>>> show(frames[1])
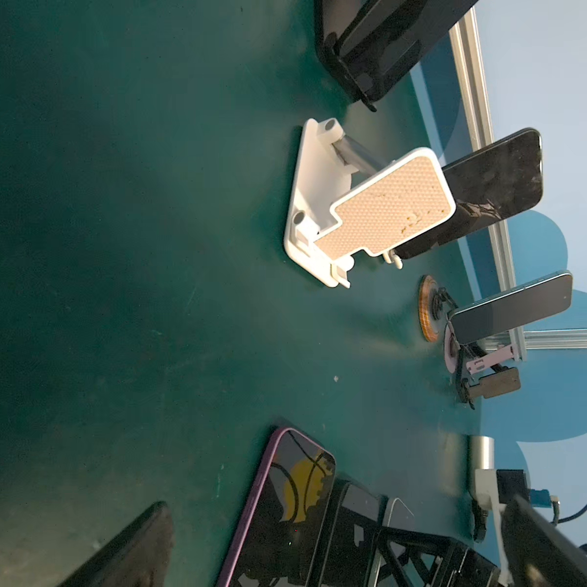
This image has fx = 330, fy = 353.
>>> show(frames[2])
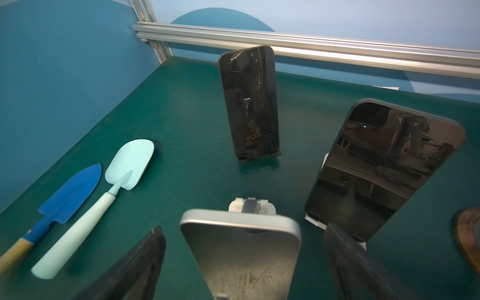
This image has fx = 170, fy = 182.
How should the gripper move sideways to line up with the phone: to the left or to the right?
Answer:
right
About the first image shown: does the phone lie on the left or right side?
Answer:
right
